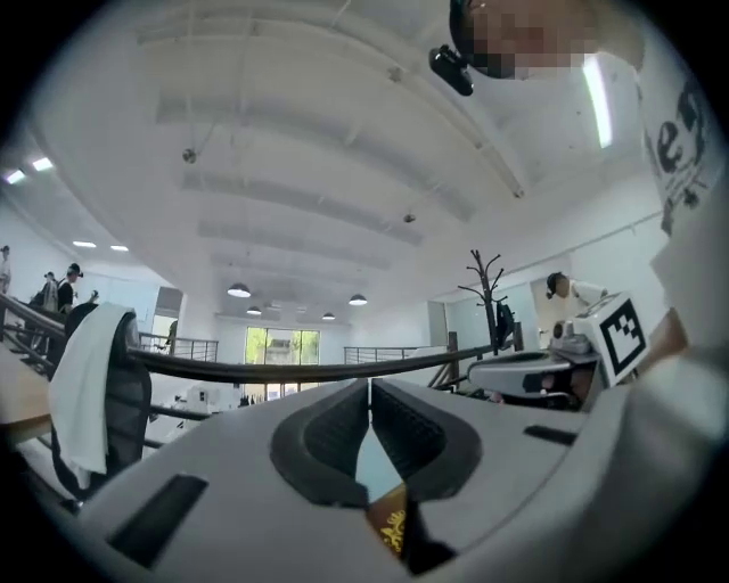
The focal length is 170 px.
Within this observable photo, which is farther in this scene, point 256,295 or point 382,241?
point 256,295

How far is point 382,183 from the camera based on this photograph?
275.1 cm

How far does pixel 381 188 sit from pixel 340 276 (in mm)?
3421

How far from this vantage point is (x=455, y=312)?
4.98 metres

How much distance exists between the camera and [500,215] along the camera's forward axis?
2.74 m

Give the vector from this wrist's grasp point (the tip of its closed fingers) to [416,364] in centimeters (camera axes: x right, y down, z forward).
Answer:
(29.7, 39.9, 89.3)

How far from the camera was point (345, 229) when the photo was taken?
12.778 ft

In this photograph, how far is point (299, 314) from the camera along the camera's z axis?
6.29 metres

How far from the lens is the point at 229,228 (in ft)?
11.11

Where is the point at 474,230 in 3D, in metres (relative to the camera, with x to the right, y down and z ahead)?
(2.301, -1.340, 3.229)

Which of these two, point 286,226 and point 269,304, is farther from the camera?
point 269,304

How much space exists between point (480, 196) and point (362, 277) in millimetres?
4158

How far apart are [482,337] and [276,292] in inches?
272.77

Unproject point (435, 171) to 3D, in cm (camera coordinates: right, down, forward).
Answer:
(111.9, -199.5, 236.2)

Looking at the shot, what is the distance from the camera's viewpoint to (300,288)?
6.11 metres

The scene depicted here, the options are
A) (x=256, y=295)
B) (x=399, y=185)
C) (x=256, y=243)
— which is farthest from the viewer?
(x=256, y=295)

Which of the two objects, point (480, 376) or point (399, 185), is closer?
point (480, 376)

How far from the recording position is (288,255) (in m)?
4.51

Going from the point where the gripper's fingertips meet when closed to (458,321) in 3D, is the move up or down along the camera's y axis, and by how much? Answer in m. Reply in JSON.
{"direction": "down", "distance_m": 0.834}

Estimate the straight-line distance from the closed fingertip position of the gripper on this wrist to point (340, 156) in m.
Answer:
2.73

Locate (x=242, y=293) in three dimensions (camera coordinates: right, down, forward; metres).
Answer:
(-2.834, 0.013, 3.378)

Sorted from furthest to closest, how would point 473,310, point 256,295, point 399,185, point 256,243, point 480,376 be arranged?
point 256,295
point 473,310
point 256,243
point 399,185
point 480,376

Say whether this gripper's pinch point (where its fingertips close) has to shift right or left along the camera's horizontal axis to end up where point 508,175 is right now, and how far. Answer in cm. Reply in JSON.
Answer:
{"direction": "right", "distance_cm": 214.6}

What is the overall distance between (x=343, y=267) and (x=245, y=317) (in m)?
4.20

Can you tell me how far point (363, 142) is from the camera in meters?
1.97

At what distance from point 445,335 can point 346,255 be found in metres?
3.72

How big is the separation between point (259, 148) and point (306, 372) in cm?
311.7
